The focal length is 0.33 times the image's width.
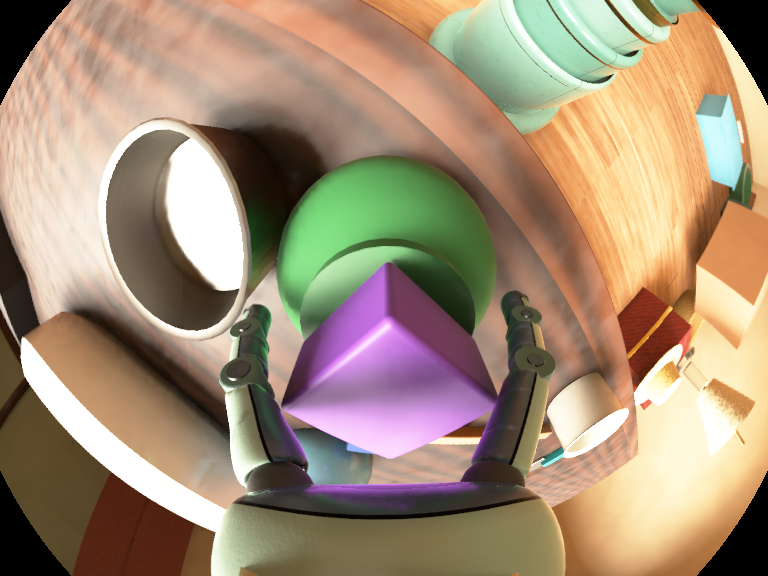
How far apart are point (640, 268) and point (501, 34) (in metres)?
1.52

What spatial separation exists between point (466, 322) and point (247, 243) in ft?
0.27

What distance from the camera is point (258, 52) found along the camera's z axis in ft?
0.27

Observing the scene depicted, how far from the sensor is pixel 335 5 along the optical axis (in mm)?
72

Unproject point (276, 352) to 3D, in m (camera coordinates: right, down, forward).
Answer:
(-0.080, 0.048, 0.174)

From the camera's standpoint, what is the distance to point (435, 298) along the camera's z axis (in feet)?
0.26

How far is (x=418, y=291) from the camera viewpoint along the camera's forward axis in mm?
71

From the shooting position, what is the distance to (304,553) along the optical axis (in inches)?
0.66

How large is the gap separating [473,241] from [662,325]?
1706 mm

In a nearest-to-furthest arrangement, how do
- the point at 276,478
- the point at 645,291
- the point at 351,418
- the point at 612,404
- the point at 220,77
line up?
the point at 276,478 < the point at 351,418 < the point at 220,77 < the point at 612,404 < the point at 645,291

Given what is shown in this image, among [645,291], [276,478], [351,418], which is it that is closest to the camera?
[276,478]

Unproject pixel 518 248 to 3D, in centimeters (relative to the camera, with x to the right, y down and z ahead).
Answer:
(8.0, -2.4, 13.7)

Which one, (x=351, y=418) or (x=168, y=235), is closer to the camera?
(x=351, y=418)

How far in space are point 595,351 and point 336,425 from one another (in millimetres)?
248

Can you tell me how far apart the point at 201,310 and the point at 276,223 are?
0.234 feet

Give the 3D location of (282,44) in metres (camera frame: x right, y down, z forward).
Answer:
(-0.053, -0.126, 0.082)

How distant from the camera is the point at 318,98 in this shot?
100 mm

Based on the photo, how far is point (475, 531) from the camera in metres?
0.02

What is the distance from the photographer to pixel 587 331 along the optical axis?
169 mm

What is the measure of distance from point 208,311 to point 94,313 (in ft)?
0.84

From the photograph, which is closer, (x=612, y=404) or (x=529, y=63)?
(x=612, y=404)

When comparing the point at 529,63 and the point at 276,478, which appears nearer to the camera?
the point at 276,478

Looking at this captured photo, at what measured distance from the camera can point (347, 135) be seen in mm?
110
